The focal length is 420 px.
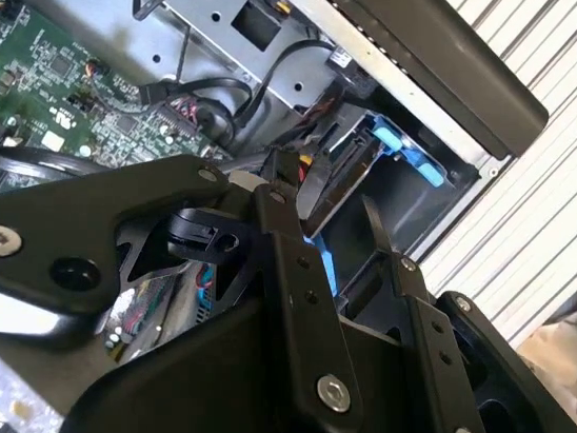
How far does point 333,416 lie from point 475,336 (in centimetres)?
5.8

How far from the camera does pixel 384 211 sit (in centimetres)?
28.1

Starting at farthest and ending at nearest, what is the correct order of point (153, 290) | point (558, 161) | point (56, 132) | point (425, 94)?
1. point (558, 161)
2. point (56, 132)
3. point (153, 290)
4. point (425, 94)

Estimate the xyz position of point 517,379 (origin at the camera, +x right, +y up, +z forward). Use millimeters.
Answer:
(51, -37, 91)

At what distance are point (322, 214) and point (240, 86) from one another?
143 millimetres

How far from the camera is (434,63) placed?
18.8 cm

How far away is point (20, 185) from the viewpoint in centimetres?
33.5

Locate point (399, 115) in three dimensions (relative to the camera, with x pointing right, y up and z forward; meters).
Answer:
(0.057, 0.052, 0.211)

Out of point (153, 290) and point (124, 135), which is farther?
point (124, 135)

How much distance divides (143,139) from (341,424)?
0.311m

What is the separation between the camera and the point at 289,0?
0.578 feet

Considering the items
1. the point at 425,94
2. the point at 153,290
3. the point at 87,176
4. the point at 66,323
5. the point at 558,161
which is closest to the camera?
the point at 66,323

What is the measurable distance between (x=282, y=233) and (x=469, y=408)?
0.173 ft

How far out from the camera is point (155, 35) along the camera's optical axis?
0.319 meters

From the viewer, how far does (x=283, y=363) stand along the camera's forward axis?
0.068m

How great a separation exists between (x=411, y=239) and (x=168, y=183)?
0.173m

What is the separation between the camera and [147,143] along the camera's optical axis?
33.3 cm

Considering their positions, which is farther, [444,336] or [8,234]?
[444,336]

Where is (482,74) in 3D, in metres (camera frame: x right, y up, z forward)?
(0.093, 0.068, 0.193)

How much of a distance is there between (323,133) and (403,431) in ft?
0.652

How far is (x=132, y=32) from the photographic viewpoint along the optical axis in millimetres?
317

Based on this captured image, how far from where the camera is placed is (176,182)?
98 mm

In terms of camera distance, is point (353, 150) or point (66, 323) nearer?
point (66, 323)
